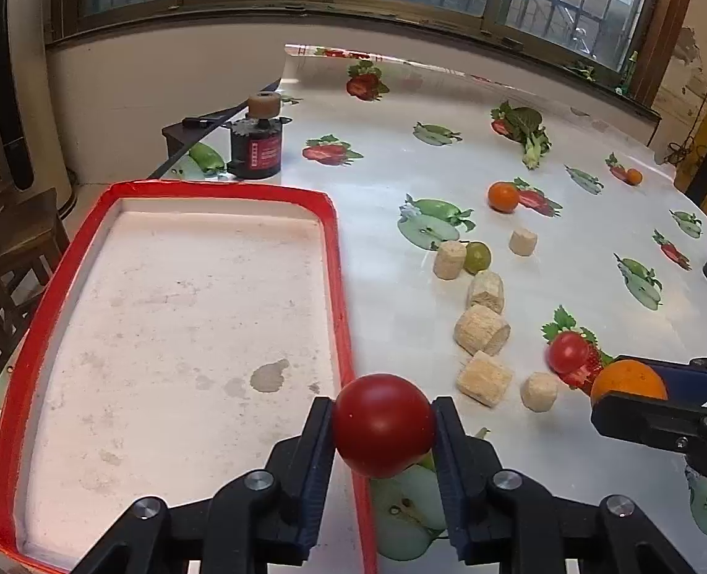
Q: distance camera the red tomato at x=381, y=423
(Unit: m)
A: 0.102
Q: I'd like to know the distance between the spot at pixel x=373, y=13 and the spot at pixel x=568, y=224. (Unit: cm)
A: 118.4
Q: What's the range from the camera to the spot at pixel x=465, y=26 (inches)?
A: 45.6
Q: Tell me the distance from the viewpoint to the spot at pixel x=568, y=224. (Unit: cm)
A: 42.0
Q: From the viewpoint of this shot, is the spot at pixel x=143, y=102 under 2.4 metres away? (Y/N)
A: Y.
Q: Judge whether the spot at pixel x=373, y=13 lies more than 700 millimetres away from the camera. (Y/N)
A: Y.
